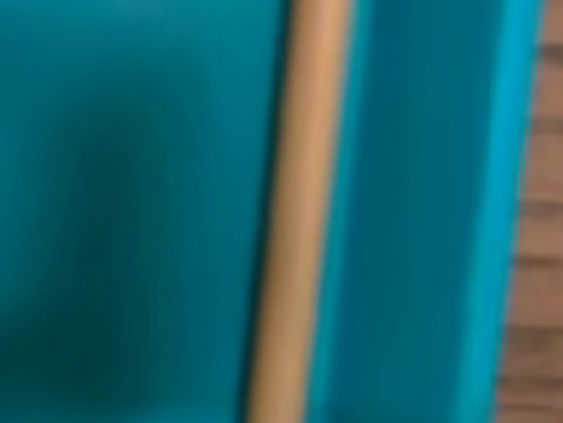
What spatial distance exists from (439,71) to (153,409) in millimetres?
53

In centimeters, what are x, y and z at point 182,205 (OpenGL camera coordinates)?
(-1.2, 0.1, -11.7)

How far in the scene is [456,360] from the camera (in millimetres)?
108

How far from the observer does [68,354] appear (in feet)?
0.381

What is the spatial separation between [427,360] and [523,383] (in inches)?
1.11

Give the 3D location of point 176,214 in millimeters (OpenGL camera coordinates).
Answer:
(-13, 0, -117)

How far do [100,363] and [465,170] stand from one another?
0.161 feet

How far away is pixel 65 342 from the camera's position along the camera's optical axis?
116 mm

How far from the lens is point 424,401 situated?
11.1 cm

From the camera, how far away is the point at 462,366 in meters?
0.108

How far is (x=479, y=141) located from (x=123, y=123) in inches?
1.62

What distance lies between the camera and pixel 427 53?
111 millimetres

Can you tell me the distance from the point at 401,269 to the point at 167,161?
3.0 centimetres

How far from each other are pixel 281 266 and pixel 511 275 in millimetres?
32

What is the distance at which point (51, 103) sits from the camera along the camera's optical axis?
0.370 ft

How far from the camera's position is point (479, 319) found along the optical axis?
0.108m

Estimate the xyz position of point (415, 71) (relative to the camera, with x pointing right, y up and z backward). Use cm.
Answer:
(1.5, 1.6, -11.2)

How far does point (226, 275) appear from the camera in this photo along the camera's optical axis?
0.390 ft
